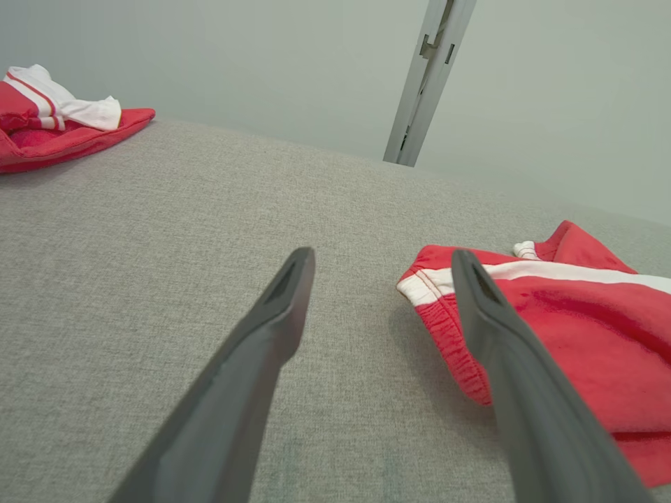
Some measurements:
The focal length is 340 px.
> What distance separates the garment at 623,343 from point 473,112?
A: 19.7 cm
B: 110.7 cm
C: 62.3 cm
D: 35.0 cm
C
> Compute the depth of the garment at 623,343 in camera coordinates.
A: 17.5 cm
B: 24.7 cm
A
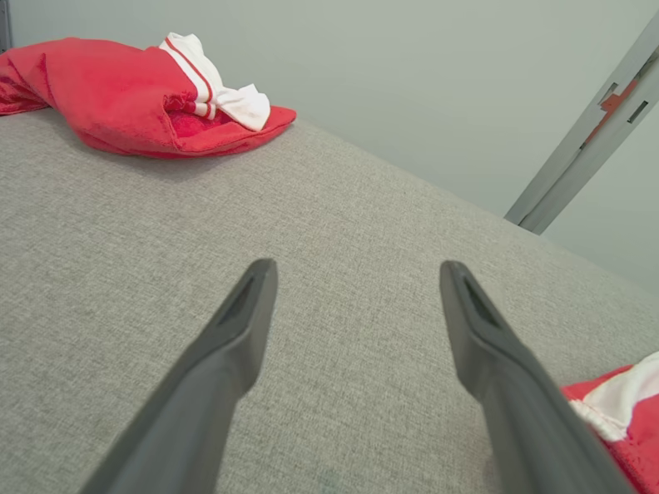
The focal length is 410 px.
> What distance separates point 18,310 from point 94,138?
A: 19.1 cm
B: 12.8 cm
B
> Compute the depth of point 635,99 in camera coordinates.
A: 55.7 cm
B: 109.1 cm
A
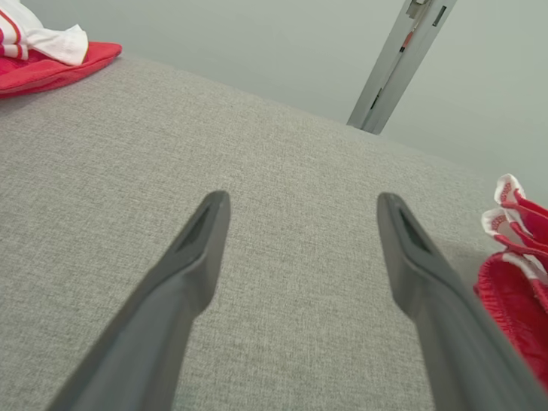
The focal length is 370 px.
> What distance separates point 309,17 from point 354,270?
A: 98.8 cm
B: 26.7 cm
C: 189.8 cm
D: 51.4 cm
D
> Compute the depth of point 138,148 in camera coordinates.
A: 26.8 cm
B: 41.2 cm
A
